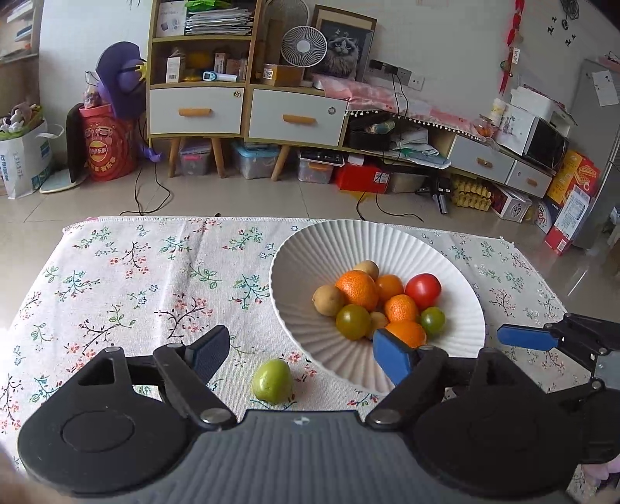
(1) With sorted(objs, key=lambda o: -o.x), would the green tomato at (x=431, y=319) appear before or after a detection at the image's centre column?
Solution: before
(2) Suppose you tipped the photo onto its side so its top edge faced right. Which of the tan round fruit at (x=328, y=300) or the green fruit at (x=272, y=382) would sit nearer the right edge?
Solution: the tan round fruit
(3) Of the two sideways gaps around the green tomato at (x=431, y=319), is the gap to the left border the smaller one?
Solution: no
